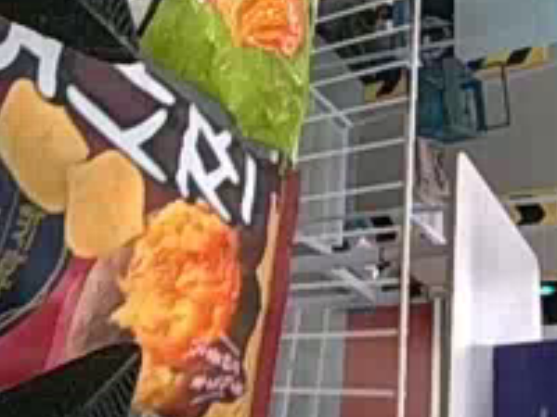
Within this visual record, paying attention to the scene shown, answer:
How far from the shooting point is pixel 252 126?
1.057ft

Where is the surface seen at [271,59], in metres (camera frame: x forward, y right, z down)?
(0.317, -0.003, -0.077)

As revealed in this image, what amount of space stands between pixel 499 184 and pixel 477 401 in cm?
128.5

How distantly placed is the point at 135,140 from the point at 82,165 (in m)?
0.03

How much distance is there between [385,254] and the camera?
1343mm

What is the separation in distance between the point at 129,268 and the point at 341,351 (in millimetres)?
1553

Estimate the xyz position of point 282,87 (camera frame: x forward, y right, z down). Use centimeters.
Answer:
(32.2, 0.3, -6.4)

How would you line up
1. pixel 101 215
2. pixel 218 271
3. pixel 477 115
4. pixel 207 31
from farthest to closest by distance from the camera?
pixel 477 115
pixel 207 31
pixel 218 271
pixel 101 215

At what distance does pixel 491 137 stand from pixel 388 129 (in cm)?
40.3

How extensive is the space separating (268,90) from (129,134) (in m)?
0.10

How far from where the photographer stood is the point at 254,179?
29.4 centimetres

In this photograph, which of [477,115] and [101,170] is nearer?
[101,170]

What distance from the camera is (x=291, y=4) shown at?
338mm

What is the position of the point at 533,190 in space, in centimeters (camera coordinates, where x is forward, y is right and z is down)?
(203.8, 90.3, -6.4)

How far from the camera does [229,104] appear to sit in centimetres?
31.0

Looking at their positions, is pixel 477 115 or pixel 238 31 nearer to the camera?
pixel 238 31

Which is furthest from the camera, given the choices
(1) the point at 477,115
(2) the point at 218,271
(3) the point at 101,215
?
(1) the point at 477,115

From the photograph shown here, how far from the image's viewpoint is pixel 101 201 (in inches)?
8.85

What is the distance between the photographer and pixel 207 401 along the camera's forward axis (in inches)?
10.27

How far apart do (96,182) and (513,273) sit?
124.4 centimetres

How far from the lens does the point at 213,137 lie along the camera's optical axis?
273mm

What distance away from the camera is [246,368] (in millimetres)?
280

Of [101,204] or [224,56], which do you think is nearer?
[101,204]
